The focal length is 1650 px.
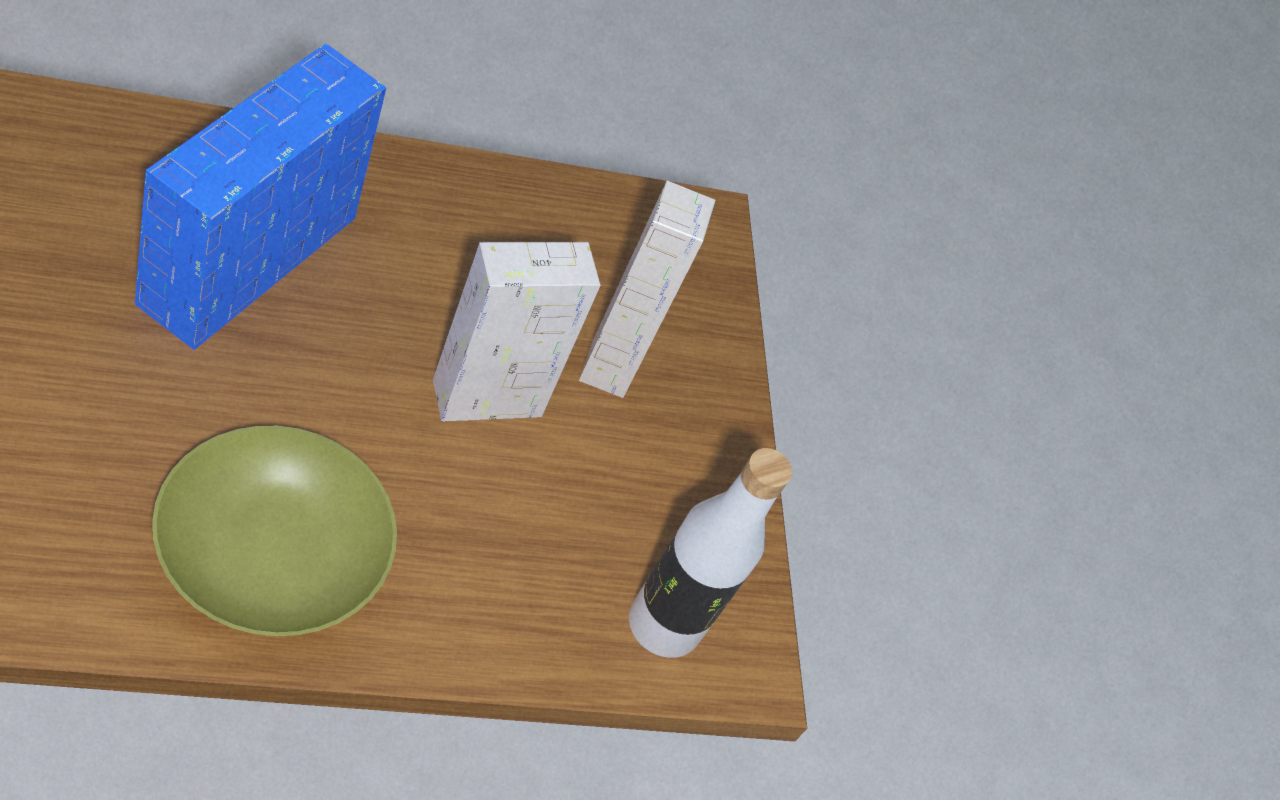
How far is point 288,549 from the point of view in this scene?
1213 mm

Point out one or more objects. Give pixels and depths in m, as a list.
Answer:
- box (647, 287): 1.274 m
- bottle (708, 559): 1.148 m

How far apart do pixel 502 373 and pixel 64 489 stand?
1.089ft

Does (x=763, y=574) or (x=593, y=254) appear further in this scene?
(x=593, y=254)

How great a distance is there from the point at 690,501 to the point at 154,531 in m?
0.43

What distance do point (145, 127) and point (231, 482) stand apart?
0.36 m

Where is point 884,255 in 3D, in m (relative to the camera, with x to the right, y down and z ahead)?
(0.390, -0.231, 2.637)

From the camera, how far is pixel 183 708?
1.89 meters

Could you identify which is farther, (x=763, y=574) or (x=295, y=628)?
(x=763, y=574)

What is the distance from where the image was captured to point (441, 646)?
3.971ft

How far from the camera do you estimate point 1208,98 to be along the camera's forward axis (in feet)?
10.26

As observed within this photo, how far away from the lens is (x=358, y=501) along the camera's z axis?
4.052 feet

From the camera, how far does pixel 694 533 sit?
115.2cm

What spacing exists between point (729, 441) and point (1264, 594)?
1402mm

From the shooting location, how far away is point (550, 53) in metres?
2.67

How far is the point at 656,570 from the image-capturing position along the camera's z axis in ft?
3.99

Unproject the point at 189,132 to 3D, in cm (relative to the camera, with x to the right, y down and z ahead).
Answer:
(-38.4, -22.8, 140.9)

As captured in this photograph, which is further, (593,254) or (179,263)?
(593,254)
